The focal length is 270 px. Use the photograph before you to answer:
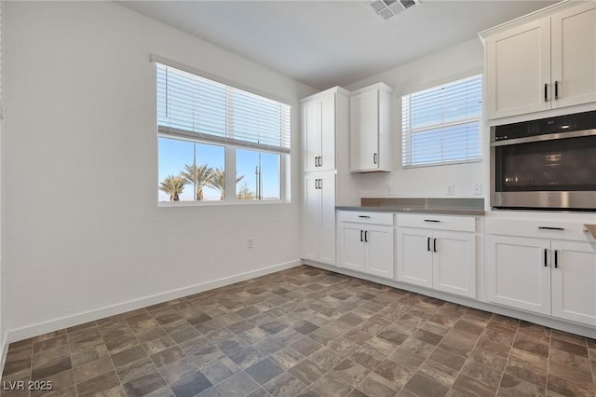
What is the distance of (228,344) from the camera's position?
1.96m

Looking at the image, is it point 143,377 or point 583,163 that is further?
point 583,163

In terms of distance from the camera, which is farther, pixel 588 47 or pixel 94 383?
pixel 588 47

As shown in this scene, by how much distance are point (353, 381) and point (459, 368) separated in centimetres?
67

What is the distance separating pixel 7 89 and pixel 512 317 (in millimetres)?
4333

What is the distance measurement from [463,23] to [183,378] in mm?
3782

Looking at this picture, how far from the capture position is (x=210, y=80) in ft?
10.1

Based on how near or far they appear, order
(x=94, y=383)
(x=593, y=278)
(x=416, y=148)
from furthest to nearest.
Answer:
(x=416, y=148)
(x=593, y=278)
(x=94, y=383)

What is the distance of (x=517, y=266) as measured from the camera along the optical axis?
228 cm

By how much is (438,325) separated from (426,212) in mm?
1068

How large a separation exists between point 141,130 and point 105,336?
1763mm

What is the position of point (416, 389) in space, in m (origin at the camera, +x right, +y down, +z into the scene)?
(0.64, 1.03, 1.49)

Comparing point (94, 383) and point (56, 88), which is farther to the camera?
point (56, 88)

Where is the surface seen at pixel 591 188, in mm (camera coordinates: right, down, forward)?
(2162, -72, 2021)

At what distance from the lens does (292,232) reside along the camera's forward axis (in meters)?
3.99

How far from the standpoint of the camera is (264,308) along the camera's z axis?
8.51 ft

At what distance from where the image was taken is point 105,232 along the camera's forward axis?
2.38 metres

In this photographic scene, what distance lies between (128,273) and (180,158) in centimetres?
122

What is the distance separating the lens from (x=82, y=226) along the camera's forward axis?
227 cm

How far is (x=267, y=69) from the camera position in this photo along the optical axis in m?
3.64

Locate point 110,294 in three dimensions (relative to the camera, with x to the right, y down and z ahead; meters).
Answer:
(-1.65, 0.84, 2.42)

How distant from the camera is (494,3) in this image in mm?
2424

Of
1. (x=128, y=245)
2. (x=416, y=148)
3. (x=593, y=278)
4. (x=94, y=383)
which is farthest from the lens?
(x=416, y=148)
